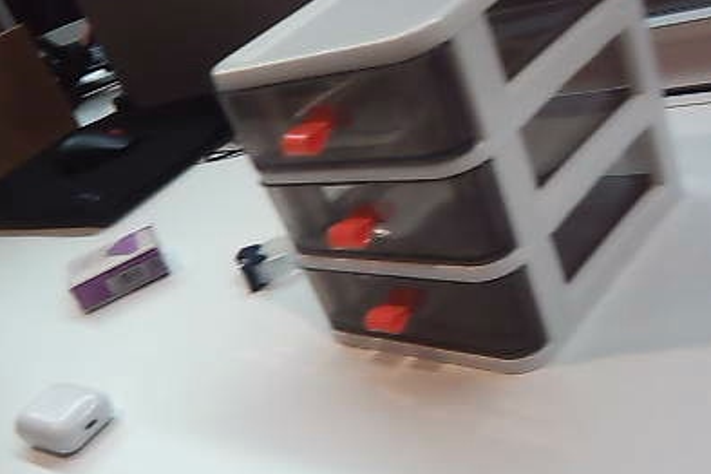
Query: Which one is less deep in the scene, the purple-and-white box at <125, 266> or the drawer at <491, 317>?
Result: the drawer
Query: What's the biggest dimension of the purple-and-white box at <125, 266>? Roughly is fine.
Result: about 7 centimeters
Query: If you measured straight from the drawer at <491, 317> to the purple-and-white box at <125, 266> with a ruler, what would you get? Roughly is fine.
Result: about 34 centimeters
